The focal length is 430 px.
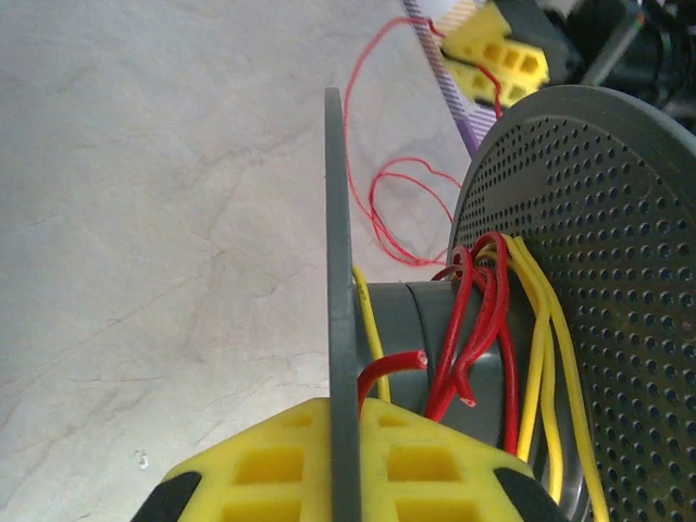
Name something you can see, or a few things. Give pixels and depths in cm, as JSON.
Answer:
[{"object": "perforated flange", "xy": [609, 218], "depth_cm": 10.3}]

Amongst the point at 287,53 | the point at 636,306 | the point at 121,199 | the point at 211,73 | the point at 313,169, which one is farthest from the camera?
the point at 287,53

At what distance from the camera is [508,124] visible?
0.148 metres

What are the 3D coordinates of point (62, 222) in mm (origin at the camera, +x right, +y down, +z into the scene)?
(-186, -27, 282)

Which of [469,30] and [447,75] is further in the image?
[447,75]

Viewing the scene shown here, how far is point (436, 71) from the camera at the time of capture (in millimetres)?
774

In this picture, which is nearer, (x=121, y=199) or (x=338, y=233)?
(x=338, y=233)

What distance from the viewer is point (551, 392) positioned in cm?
11.5

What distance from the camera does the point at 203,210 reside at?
35.2 cm

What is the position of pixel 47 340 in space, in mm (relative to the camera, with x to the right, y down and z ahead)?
(-179, 48, 257)

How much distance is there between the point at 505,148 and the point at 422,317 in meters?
0.070

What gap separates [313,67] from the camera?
502mm

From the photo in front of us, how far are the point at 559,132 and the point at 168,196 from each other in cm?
29.3

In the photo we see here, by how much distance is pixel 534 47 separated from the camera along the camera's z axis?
244 mm

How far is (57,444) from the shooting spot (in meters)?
0.245

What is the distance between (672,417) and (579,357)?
2.7 centimetres

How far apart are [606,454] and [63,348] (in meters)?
0.285

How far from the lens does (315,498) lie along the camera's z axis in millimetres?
58
